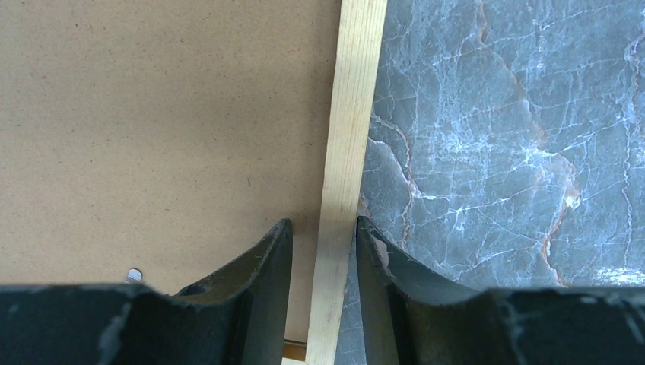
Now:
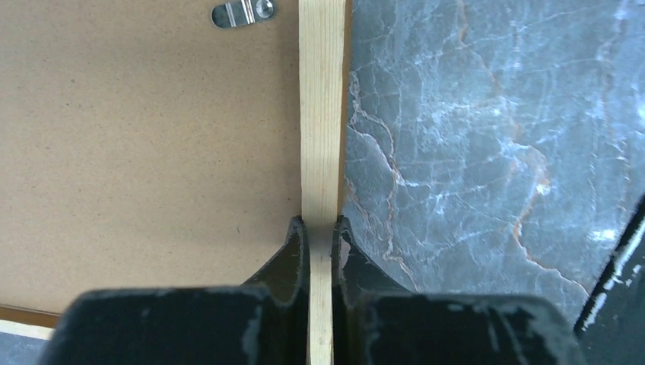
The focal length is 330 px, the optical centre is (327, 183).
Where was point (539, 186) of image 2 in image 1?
[568, 198]
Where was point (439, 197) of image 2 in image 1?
[459, 211]
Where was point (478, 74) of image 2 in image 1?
[499, 75]
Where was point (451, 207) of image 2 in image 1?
[472, 223]
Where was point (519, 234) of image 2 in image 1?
[548, 254]
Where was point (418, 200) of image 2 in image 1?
[436, 215]
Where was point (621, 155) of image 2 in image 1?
out of view
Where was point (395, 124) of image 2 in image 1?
[412, 130]
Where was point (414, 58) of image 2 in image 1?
[432, 60]
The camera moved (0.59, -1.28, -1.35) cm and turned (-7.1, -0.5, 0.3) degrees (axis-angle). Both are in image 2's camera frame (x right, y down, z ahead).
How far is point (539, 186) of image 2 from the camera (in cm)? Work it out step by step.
Match in image 1: (568, 198)
Lens distortion: small
Without the rotation = (568, 198) rotated by (7.1, 0.5, -0.3) degrees = (573, 156)
Shift in x = 573 - 539 = 34 px
Pixels from centre = 573 - 327 = 246 px
Depth = (focal length · move right - pixels from centre · move ahead) / shift = (330 · 0.59 - 246 · (-1.35)) / 34 = (194.7 - (-332.1)) / 34 = 526.8 / 34 = 15.5 cm
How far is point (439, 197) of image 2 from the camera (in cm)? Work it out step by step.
Match in image 1: (459, 211)
Lens distortion: small
Without the rotation = (459, 211) rotated by (7.1, 0.5, -0.3) degrees = (462, 169)
Shift in y = 169 - 197 = -28 px
Pixels from centre = 169 - 183 = -14 px
Depth = (focal length · move down - pixels from centre · move ahead) / shift = (330 · (-1.28) - (-14) · (-1.35)) / (-28) = (-422.4 - 18.9) / (-28) = -441.3 / (-28) = 15.8 cm
